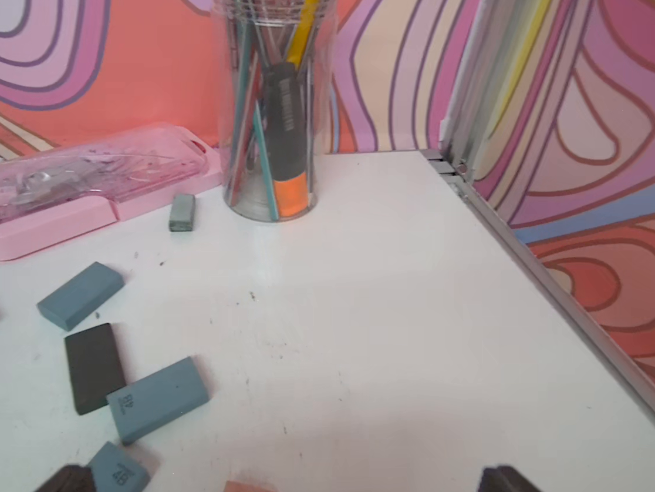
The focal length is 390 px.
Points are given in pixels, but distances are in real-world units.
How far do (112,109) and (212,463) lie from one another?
34.9cm

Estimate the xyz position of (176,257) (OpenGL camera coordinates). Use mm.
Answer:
(-115, -8, -288)

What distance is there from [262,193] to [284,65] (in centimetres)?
9.6

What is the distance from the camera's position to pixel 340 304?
274mm

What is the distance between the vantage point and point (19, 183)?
0.306 metres

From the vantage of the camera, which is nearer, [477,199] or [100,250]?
[100,250]

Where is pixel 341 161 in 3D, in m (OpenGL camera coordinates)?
(0.013, 0.082, -0.425)

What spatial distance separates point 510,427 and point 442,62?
37.3 cm

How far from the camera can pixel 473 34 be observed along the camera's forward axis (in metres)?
0.454

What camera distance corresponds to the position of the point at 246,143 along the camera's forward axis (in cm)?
31.4

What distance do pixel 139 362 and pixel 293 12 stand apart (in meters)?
0.225

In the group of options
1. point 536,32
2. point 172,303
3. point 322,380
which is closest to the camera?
point 322,380

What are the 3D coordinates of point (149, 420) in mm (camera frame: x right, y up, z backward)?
(-90, -82, -187)

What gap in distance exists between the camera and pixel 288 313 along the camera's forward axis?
0.262m

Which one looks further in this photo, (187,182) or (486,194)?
(486,194)

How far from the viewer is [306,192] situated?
340mm

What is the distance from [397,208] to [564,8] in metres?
0.234

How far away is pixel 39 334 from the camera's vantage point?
0.223 meters

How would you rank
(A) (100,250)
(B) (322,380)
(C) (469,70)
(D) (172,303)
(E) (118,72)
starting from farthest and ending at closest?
(C) (469,70)
(E) (118,72)
(A) (100,250)
(D) (172,303)
(B) (322,380)

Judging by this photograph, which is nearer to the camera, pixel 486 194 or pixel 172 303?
pixel 172 303

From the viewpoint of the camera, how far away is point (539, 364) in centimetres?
26.0

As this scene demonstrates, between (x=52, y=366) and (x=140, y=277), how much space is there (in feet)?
0.252

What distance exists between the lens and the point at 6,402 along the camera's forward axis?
190 mm
